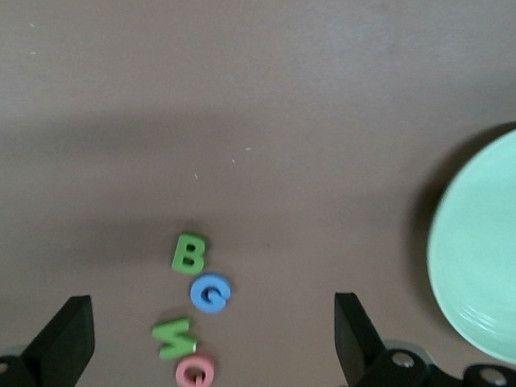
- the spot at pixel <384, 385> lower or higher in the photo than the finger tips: lower
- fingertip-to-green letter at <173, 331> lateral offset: left 44 mm
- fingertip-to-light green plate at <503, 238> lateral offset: right 227 mm
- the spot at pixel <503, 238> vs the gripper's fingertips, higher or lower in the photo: higher
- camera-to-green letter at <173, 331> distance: 339 mm
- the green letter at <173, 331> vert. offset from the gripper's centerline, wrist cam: down 108 mm
